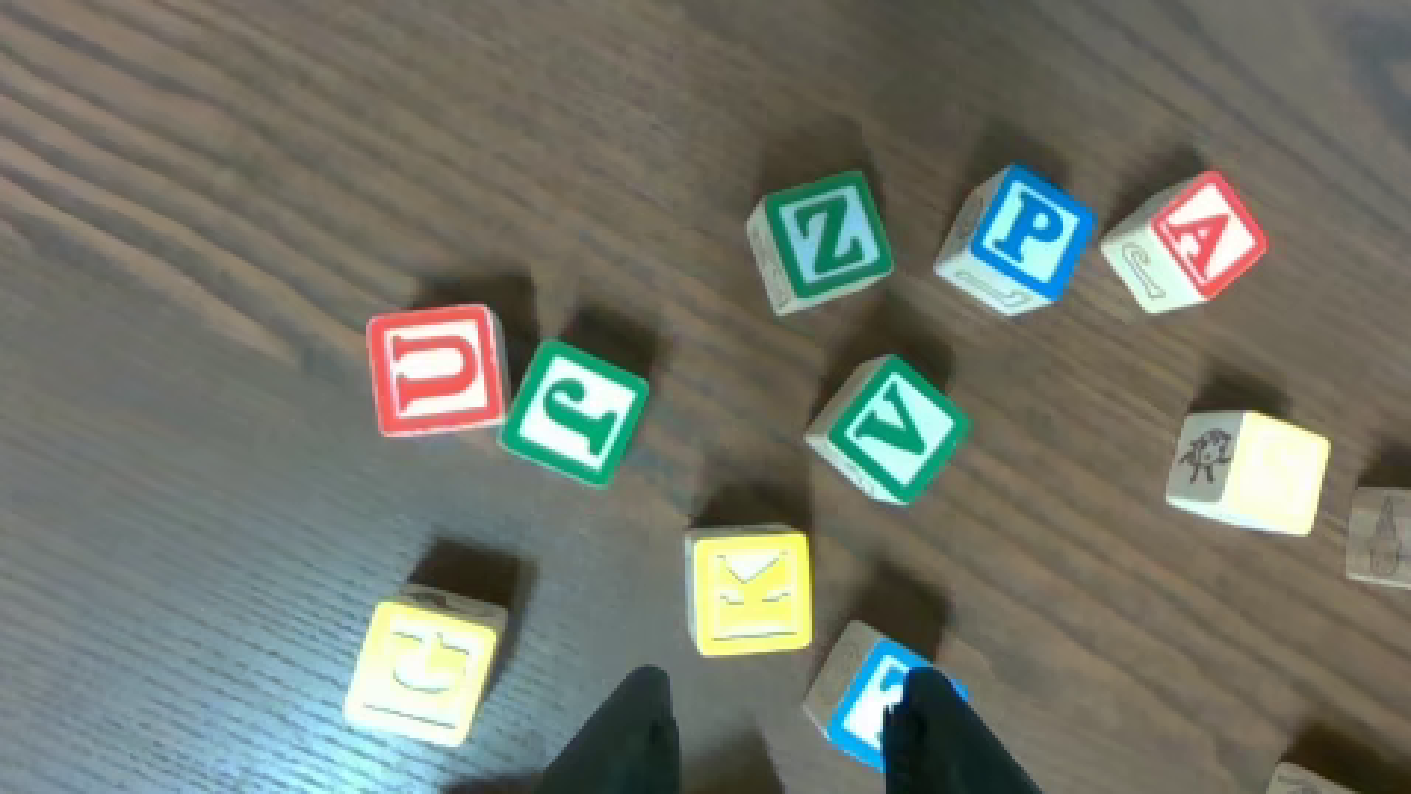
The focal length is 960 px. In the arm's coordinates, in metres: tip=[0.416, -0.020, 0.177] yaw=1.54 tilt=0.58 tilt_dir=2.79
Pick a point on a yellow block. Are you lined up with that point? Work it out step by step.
Yellow block: at (751, 571)
Spot straight below the gripper: (642, 557)
Error right in the image ≈ 0.027 m
Error up in the image ≈ -0.001 m
Image right, in the arm's axes = (cos(yaw), sin(yaw)) = (cos(1.54), sin(1.54)) = (0.031, 1.000)
Image up, in the arm's axes = (-sin(yaw), cos(yaw)) = (-1.000, 0.031)
Move = error right × image right + error up × image up = 0.027 × (0.031, 1.000) + (-0.001) × (-1.000, 0.031) = (0.002, 0.027) m
Goal = tip + move = (0.416, -0.020) + (0.002, 0.027) = (0.418, 0.007) m
Distance to move = √(0.002² + 0.027²) = 0.027 m
Lined up (within 0.02 m)? 0.027 ≥ 0.02, so no
